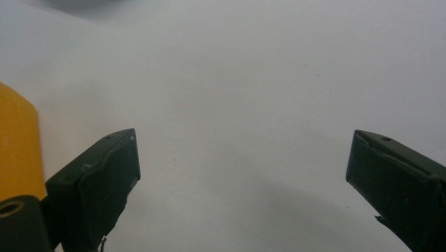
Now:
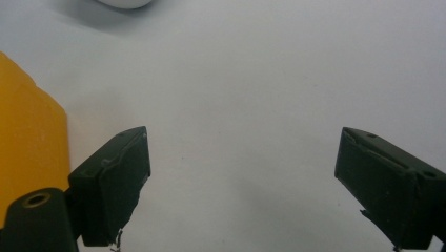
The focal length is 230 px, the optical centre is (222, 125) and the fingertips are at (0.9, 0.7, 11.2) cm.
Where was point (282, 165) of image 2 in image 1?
[285, 165]
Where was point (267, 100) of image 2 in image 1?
[265, 93]
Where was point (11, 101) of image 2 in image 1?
out of view
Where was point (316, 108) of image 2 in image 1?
[318, 102]
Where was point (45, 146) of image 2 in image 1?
[9, 152]
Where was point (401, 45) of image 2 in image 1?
[403, 35]
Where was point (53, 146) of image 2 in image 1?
[19, 150]
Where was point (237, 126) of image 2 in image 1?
[233, 122]
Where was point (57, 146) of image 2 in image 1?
[25, 150]
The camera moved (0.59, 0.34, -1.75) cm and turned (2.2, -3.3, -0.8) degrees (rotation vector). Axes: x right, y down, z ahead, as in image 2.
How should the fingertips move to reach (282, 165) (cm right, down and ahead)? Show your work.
In image 1: (285, 165)
Lens distortion: small
Without the rotation = (285, 165) rotated by (-2.2, 3.3, 0.8) degrees = (299, 176)
Parallax in x = 299 - 282 = 17 px
Pixels from centre = 299 - 222 = 77 px
Depth = (focal length * move right - pixels from centre * move ahead) / parallax = (230 * 0.59 - 77 * (-1.75)) / 17 = (135.7 - (-134.75)) / 17 = 270.45 / 17 = 15.9 cm
Right of the camera = (x - centre x) * depth / focal length = (282 - 222) * 15.9 / 230 = 4.1 cm
Down from the camera = (y - centre y) * depth / focal length = (165 - 125) * 15.9 / 230 = 2.8 cm
From the fingertips = (right, down, depth) - fingertips = (4.1, 2.8, 15.9) - (0.9, 0.7, 11.2) = (3.2, 2.1, 4.7) cm
Would closing now pinch that exact spot? no
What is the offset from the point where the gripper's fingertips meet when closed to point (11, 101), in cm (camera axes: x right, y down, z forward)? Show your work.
In image 1: out of view, so can't triangulate
Depth by eye ~ 12.1 cm
Right of the camera ~ -11.3 cm
Down from the camera ~ -1.3 cm
From the fingertips = (right, down, depth) - fingertips = (-11.3, -1.3, 12.1) - (0.9, 0.7, 11.2) = (-12.2, -2.0, 0.9) cm
Would closing now pinch that exact spot? no
